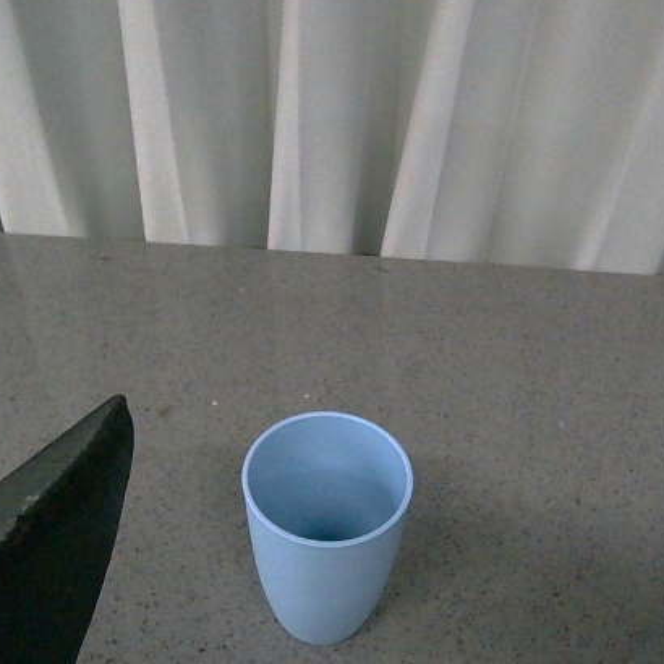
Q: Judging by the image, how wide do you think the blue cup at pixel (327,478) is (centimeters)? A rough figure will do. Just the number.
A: 7
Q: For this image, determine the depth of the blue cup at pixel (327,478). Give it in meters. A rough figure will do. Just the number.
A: 0.35
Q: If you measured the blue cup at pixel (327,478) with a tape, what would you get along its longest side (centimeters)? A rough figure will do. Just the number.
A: 11
